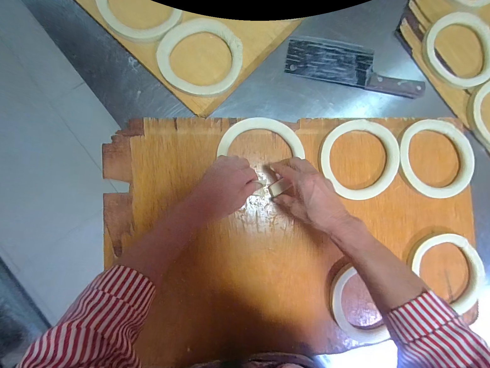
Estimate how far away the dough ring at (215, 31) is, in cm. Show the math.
Edges: (156, 56), (242, 56)
Actual size ~ 16.2 cm
Size in pixels = 242 - 156 = 86 px
Focal length ~ 220 px
Distance = focal length * actual size / size in pixels = 220 * 16.2 / 86 = 41.4 cm
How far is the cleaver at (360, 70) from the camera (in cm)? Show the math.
Edges: (286, 55), (424, 82)
Actual size ~ 28.2 cm
Size in pixels = sqrt((424 - 286)**2 + (82 - 55)**2) = 141 px
Distance = focal length * actual size / size in pixels = 220 * 28.2 / 141 = 44.0 cm
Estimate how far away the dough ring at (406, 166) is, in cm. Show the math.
Edges: (437, 119), (437, 198)
Actual size ~ 15.9 cm
Size in pixels = 198 - 119 = 79 px
Distance = focal length * actual size / size in pixels = 220 * 15.9 / 79 = 44.3 cm
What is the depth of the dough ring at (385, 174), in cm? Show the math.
Edges: (359, 119), (359, 200)
Actual size ~ 15.6 cm
Size in pixels = 200 - 119 = 81 px
Distance = focal length * actual size / size in pixels = 220 * 15.6 / 81 = 42.4 cm
